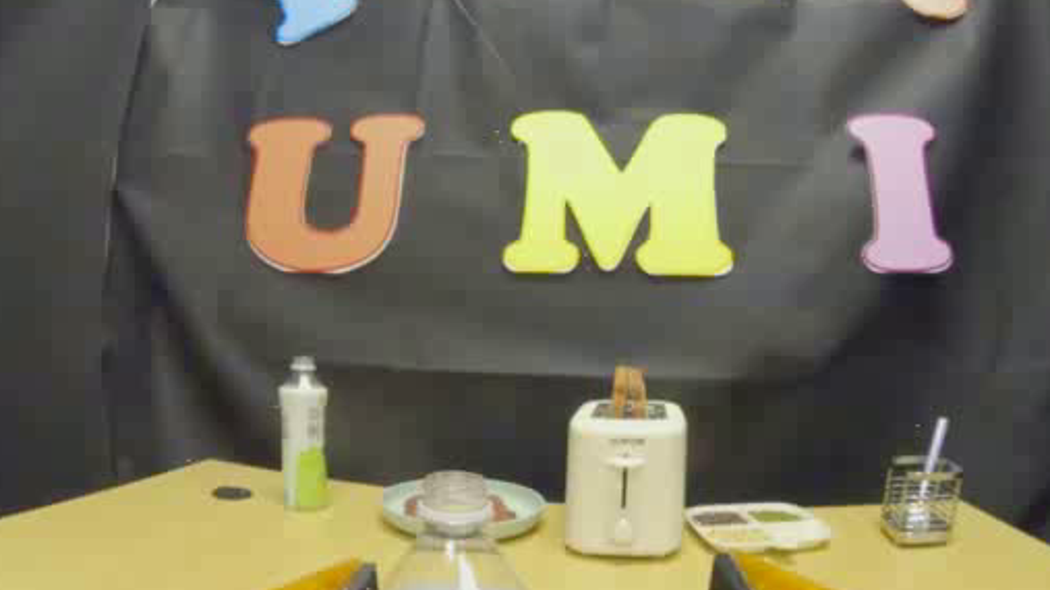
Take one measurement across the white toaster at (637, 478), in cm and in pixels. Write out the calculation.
Physical size ≈ 11.6 cm
Edge pixels: (568, 478), (684, 478)
Apparent size = 684 - 568 = 116 px
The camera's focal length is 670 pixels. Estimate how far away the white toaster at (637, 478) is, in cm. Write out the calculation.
Depth = focal length · physical size / apparent size = 670 · 11.6 / 116 = 67.0 cm
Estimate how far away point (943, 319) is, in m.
0.87
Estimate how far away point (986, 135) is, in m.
0.88
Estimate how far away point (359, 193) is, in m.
1.00
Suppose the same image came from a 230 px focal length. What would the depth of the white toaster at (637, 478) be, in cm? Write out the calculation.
Depth = focal length · physical size / apparent size = 230 · 11.6 / 116 = 23.0 cm
